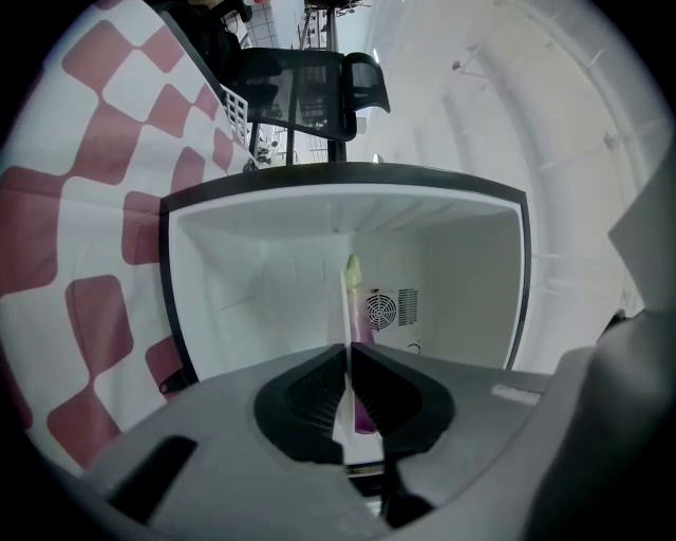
<question>Please determine how far apart point (304,308) and point (467,293) are. I need it in centimetres. Format: JSON</question>
<answer>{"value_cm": 32.4}</answer>
<question>So how far away from us is point (214,298) in this picture, in centimetres? Format: JSON</question>
<answer>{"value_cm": 19.0}</answer>
<question>camera to point (229,277) distance pls
I need it in centimetres. Format: JSON</question>
<answer>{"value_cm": 22.8}</answer>
